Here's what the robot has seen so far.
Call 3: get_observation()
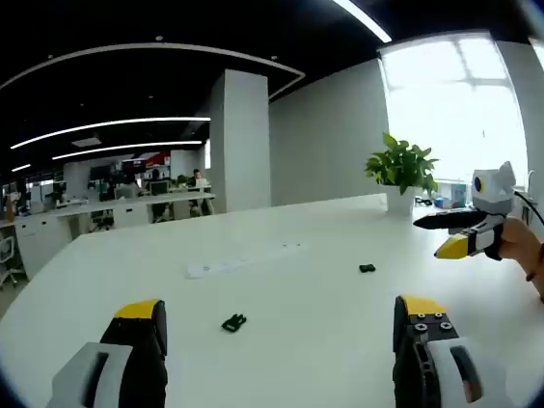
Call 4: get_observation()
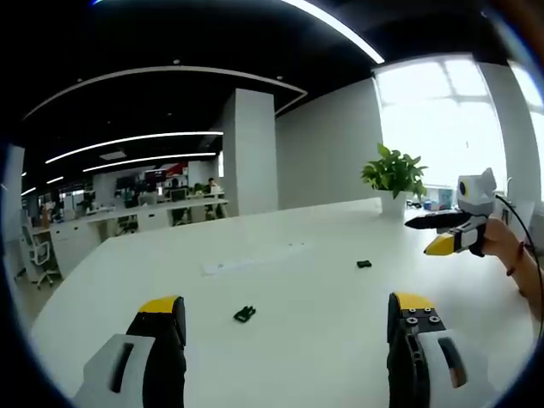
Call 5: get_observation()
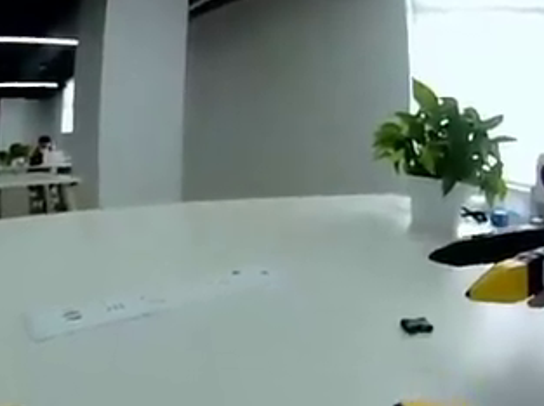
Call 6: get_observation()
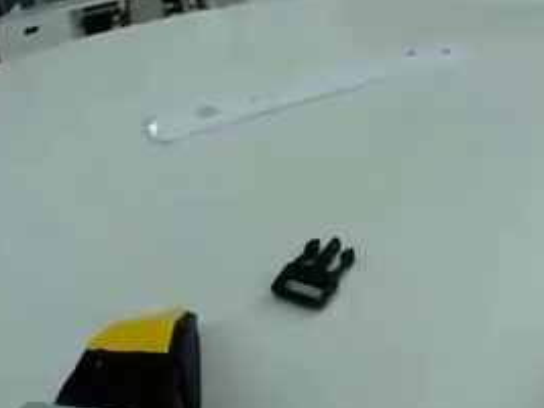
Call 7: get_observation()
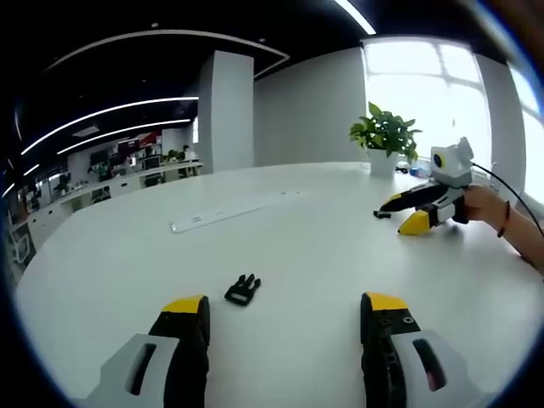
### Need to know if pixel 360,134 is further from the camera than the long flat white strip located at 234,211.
Yes.

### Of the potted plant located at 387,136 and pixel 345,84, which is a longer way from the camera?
Pixel 345,84.

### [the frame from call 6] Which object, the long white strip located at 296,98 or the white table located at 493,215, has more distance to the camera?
The long white strip.

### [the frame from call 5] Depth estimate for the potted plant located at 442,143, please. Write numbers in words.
Seventy-five centimetres.

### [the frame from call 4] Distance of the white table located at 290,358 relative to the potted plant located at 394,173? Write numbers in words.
Eighty-one centimetres.

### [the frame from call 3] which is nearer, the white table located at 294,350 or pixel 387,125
The white table located at 294,350.

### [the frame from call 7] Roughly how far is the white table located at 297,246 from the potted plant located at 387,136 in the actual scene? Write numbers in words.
Seventy-one centimetres.

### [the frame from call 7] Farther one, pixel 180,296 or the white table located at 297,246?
The white table located at 297,246.

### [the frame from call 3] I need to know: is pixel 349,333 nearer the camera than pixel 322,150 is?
Yes.

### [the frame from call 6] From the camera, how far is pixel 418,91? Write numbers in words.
Twenty-seven centimetres.

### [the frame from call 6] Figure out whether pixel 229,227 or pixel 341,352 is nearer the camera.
Pixel 341,352.

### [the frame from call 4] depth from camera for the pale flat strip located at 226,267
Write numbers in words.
Thirty-four centimetres.

